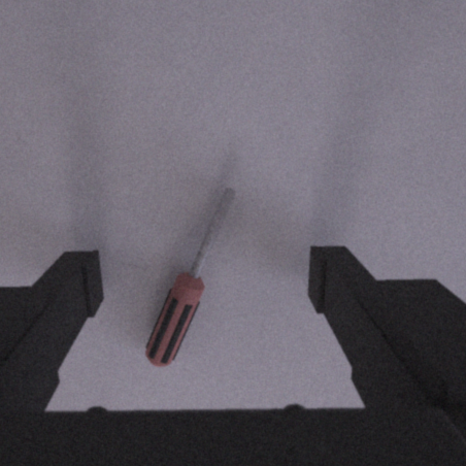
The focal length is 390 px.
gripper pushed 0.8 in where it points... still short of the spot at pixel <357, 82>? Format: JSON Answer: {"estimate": false}
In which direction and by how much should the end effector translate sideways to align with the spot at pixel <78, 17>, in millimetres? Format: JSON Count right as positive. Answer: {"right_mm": -44}
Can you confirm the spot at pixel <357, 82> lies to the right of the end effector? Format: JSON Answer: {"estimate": true}
